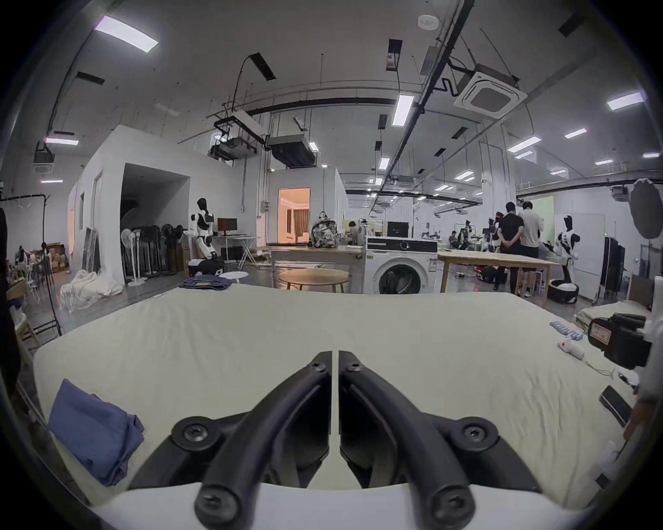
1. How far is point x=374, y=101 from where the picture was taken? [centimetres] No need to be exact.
305 centimetres
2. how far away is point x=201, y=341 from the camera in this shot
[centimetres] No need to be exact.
46 centimetres
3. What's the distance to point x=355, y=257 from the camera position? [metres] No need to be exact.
1.64 metres
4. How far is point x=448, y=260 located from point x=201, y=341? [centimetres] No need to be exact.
168 centimetres
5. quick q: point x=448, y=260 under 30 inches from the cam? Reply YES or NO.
NO
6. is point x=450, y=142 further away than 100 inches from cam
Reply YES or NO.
YES
